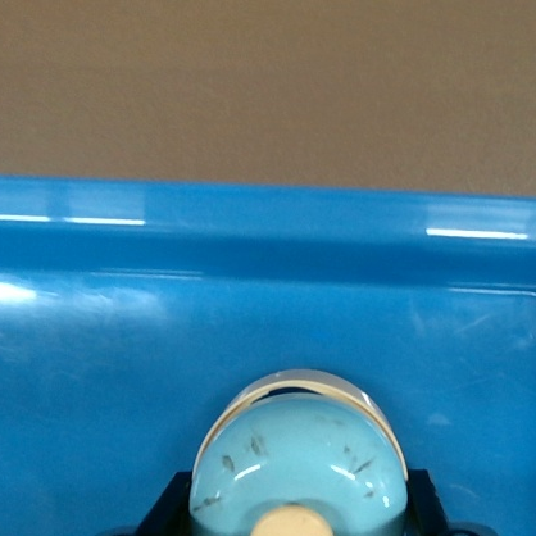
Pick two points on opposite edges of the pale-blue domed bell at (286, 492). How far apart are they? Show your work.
Real span ≈ 5.6 cm
Edges: (190, 492), (407, 492)
Span in pixels = 407 − 190 = 217 px
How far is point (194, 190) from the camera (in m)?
0.130
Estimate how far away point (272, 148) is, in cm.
16.3
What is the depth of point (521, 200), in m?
0.129
